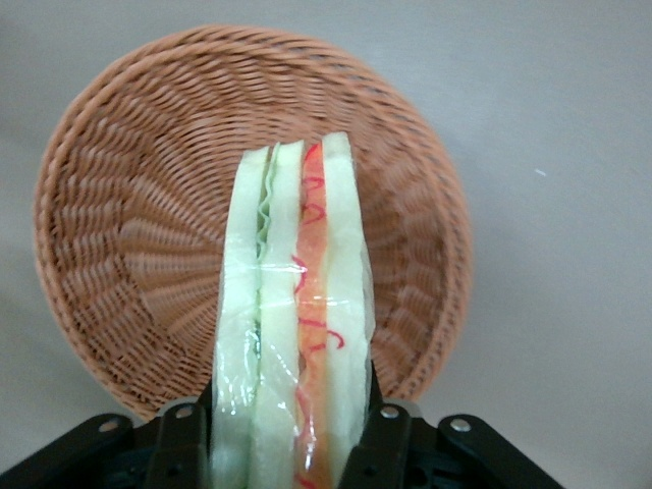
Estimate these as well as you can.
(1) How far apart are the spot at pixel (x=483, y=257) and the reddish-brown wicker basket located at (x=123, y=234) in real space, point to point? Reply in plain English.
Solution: Best guess: 27.7 cm.
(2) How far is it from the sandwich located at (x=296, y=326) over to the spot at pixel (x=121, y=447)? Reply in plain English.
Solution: That's roughly 5.6 cm.
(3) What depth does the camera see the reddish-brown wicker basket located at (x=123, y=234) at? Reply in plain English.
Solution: Somewhere near 30.7 cm.
